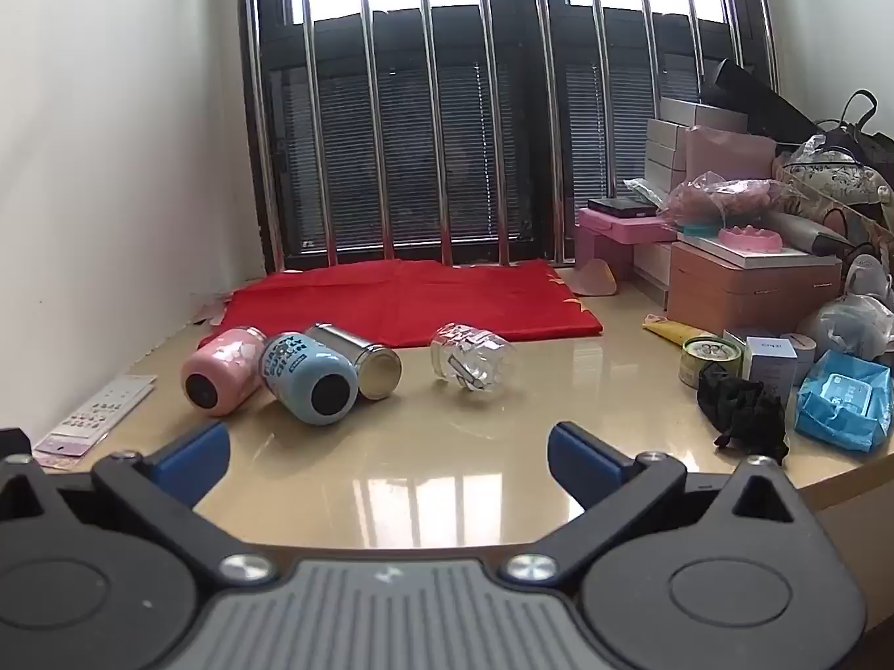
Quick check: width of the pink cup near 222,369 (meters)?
0.083 meters
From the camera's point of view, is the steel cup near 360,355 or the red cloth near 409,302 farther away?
the red cloth
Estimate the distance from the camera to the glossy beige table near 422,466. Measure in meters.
0.435 meters
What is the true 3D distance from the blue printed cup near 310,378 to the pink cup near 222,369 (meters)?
0.114 meters
